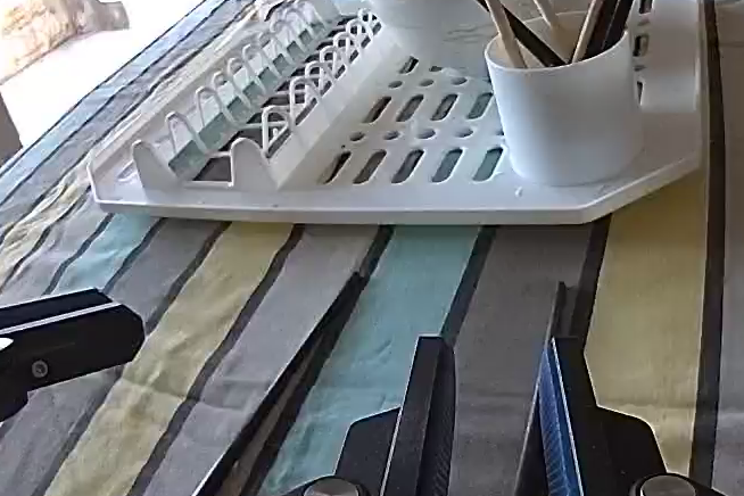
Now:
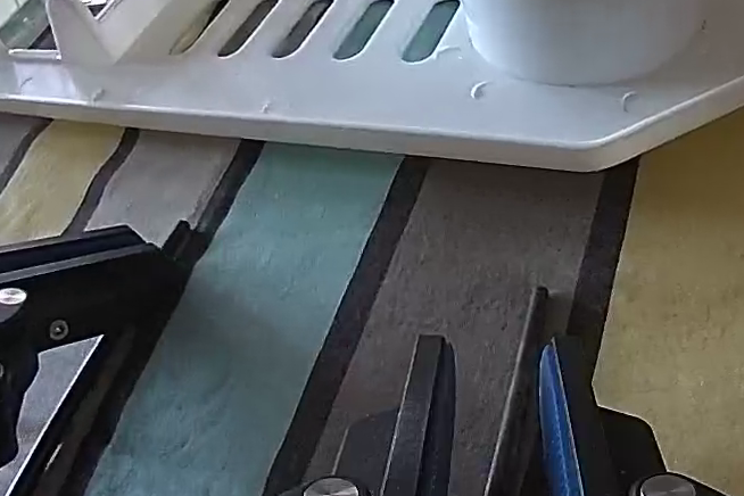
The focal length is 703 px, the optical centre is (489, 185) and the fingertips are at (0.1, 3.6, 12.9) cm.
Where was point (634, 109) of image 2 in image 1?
[603, 194]
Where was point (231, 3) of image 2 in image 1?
[353, 155]
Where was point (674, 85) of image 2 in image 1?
[624, 180]
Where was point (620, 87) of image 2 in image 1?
[596, 184]
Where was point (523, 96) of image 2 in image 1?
[543, 192]
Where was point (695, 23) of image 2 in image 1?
[638, 147]
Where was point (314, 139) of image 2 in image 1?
[423, 220]
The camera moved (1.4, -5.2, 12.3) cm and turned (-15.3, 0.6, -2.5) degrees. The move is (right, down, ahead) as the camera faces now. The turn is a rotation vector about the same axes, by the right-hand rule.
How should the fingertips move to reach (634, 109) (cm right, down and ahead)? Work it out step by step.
In image 1: (603, 194)
Lens distortion: small
Without the rotation = (603, 194) rotated by (15.3, -0.6, 2.5) degrees = (603, 8)
Shift in y = 8 - 109 = -101 px
Pixels from centre = 8 - 185 = -177 px
Depth = (focal length * move down - pixels from centre * move ahead) / shift = (703 * (-5.2) - (-177) * 12.3) / (-101) = (-3655.6 - (-2177.1)) / (-101) = -1478.5 / (-101) = 14.6 cm
Right of the camera = (x - centre x) * depth / focal length = (634 - 489) * 14.6 / 703 = 3.0 cm
Down from the camera = (y - centre y) * depth / focal length = (109 - 185) * 14.6 / 703 = -1.6 cm
Offset = (right, down, depth) - fingertips = (3.0, -1.6, 14.6) - (0.1, 3.6, 12.9) = (2.9, -5.2, 1.7) cm
Between the fingers? no
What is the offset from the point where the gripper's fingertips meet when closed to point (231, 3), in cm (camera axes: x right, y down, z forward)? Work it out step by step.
In image 1: (353, 155)
Lens distortion: too large to triangulate
Estimated depth ≈ 21.2 cm
Right of the camera ≈ -8.4 cm
Down from the camera ≈ -5.9 cm
Offset = (right, down, depth) - fingertips = (-8.4, -5.9, 21.2) - (0.1, 3.6, 12.9) = (-8.5, -9.5, 8.3) cm
Between the fingers? no
